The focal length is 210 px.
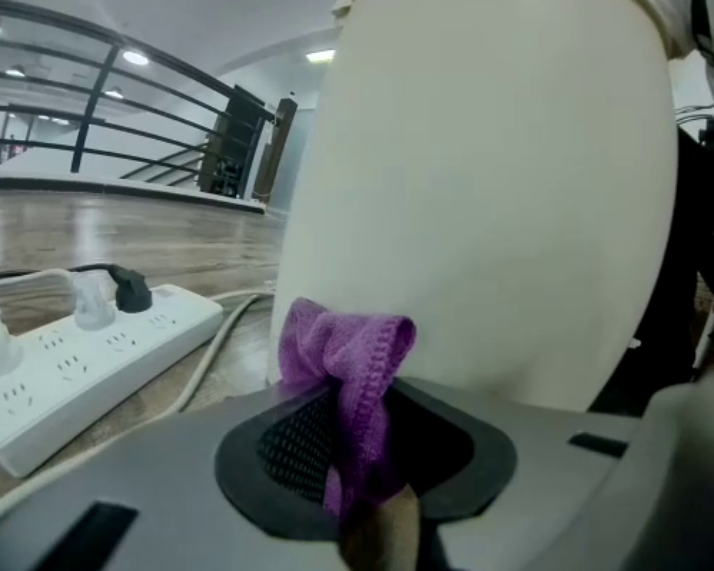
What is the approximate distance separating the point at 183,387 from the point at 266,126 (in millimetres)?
2511

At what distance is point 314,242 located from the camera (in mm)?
118

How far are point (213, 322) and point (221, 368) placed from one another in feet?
0.148

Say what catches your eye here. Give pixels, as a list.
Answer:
- bin (504,159)

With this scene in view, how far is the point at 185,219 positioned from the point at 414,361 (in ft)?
3.270

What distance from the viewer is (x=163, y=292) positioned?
18.1 cm

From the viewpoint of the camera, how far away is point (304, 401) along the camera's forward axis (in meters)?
0.075

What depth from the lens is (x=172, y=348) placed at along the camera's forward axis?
0.430 ft

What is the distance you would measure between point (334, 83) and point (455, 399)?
0.182 meters

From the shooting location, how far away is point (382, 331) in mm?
90

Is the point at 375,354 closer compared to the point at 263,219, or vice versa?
the point at 375,354

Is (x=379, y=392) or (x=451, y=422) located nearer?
(x=451, y=422)

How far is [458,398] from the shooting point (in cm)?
7.6

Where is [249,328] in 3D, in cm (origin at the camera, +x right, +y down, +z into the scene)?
(-11.8, 4.8, 22.4)

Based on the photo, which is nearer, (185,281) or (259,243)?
(185,281)

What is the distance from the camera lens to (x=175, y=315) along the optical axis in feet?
0.517

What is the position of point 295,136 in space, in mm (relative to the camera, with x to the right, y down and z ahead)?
(-1282, -3054, 3817)

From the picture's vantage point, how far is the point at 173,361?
132mm
